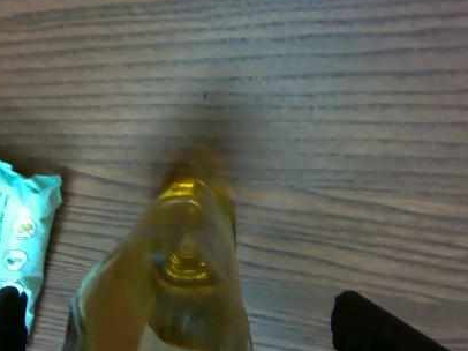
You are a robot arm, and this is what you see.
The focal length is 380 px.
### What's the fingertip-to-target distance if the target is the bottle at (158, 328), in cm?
About 2.5 centimeters

